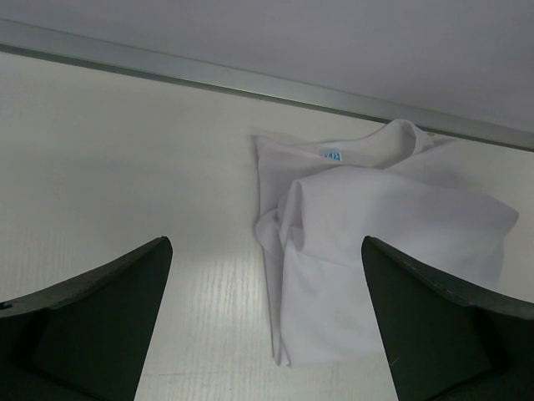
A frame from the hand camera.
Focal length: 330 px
Which direction in the camera image, left or right, would you advise sending the gripper so it ends up farther from the metal rail at pixel [167, 67]?
right

Tallying items from right to left across the image, does the metal rail at pixel [167, 67] get tallied before the small blue label at pixel [332, 154]?
no

